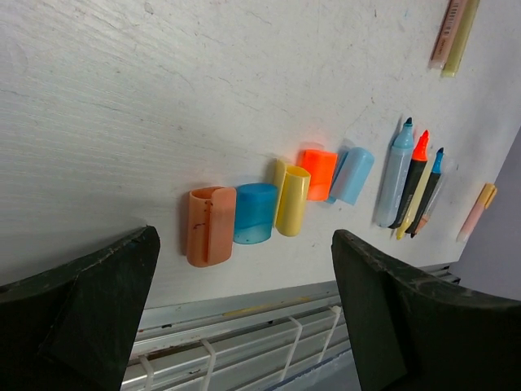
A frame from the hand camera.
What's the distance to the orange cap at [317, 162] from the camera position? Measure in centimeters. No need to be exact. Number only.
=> 20
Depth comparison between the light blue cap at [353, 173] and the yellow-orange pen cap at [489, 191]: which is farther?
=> yellow-orange pen cap
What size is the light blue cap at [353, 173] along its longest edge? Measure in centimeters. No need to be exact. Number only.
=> 4
